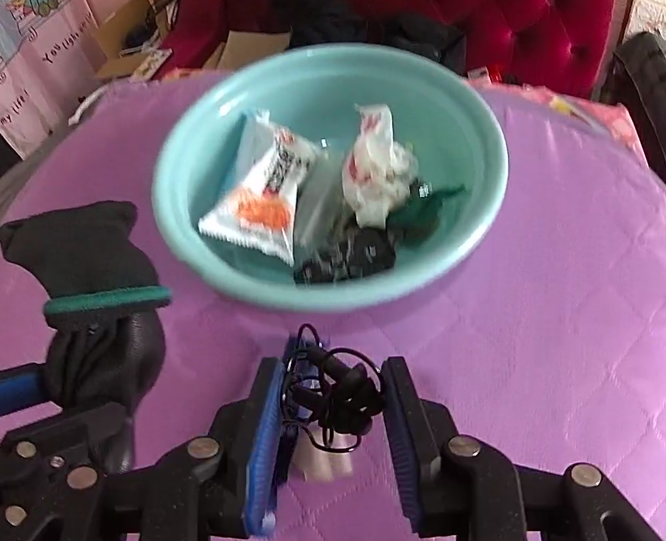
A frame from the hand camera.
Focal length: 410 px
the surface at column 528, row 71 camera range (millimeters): 969
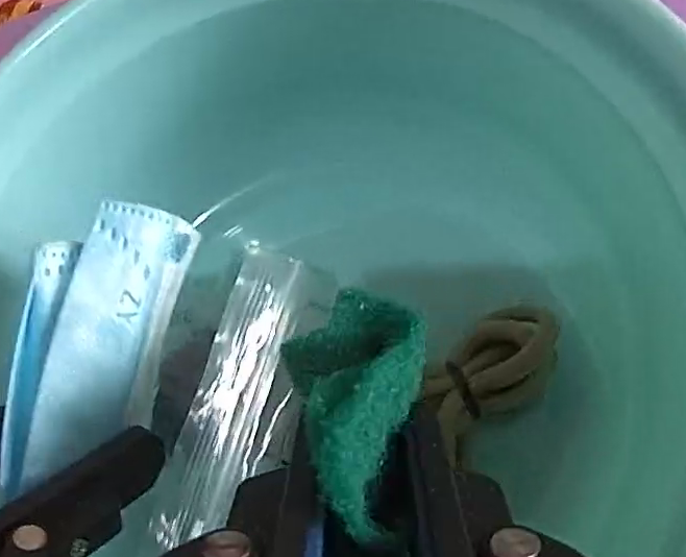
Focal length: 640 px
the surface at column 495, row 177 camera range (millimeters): 212
